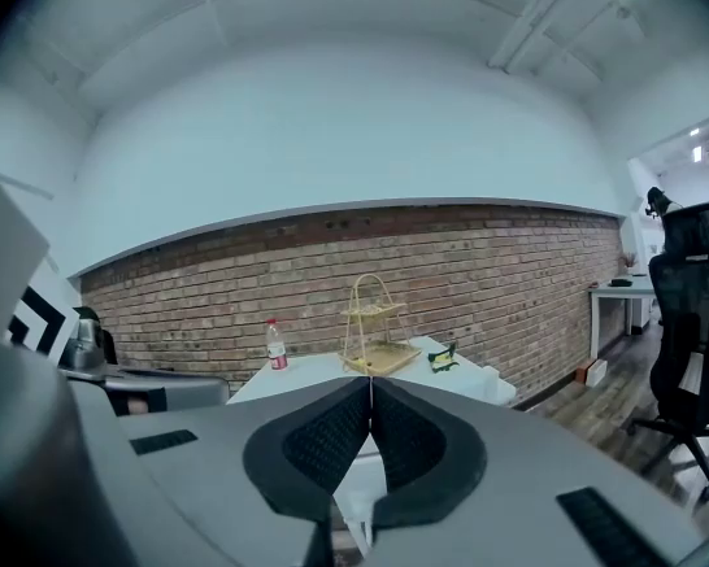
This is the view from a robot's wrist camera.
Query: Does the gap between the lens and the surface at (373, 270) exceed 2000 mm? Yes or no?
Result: no
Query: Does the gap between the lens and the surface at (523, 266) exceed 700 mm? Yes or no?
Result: yes
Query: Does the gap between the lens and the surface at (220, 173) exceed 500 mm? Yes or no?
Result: yes
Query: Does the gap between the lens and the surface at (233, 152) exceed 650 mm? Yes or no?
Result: yes
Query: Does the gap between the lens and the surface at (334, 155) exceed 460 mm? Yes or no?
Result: yes
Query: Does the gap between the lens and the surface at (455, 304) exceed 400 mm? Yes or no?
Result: yes
